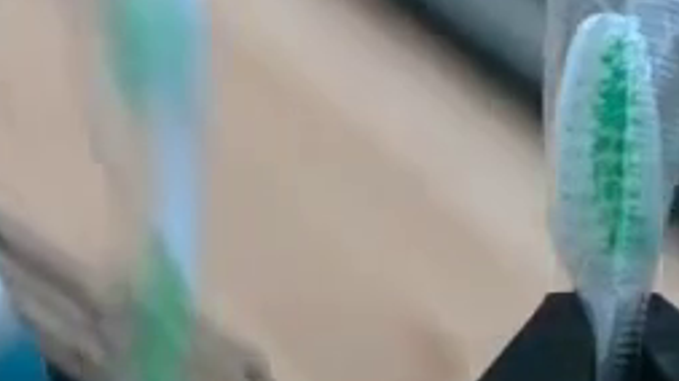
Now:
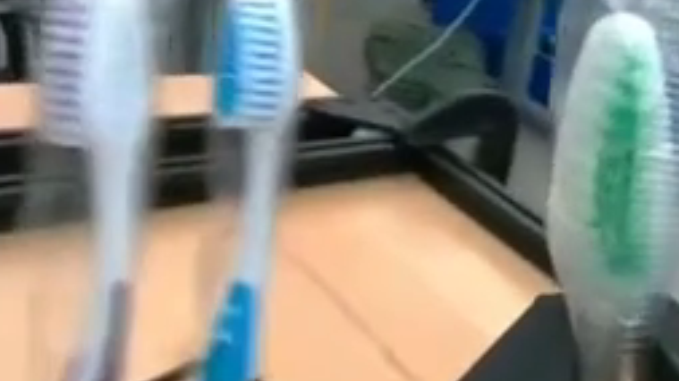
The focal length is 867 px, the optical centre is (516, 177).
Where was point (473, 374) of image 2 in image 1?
on the gripper
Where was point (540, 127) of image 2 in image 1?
out of view
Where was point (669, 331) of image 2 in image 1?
on the gripper
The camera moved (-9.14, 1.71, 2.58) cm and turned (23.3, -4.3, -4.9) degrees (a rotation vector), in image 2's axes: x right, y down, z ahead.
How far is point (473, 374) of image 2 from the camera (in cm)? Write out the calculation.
Match in image 1: it moves with the camera, so can't triangulate
Estimated depth: about 8.0 cm
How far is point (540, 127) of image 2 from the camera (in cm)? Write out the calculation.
Match in image 1: out of view, so can't triangulate
Estimated depth: about 325.1 cm
